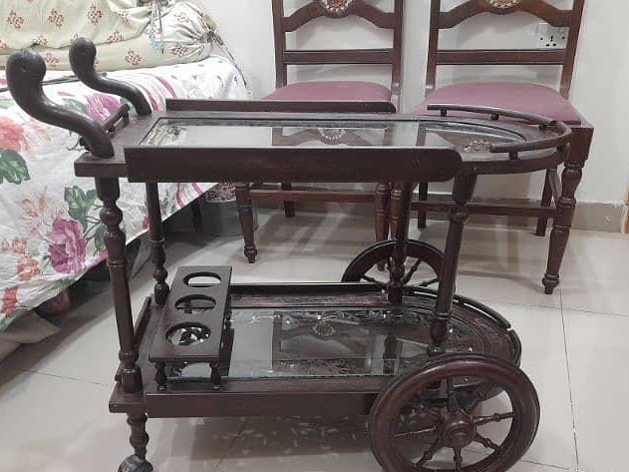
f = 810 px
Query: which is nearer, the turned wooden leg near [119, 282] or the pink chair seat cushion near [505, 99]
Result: The turned wooden leg.
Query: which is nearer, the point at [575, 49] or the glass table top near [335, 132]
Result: The glass table top near [335, 132].
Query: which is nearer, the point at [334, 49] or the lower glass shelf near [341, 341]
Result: The lower glass shelf near [341, 341].
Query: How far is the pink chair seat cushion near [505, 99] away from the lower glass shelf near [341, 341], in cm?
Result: Roughly 86.6 cm.
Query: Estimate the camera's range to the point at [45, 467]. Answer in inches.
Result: Roughly 58.4 in.
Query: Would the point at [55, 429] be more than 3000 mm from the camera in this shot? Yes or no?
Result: No.
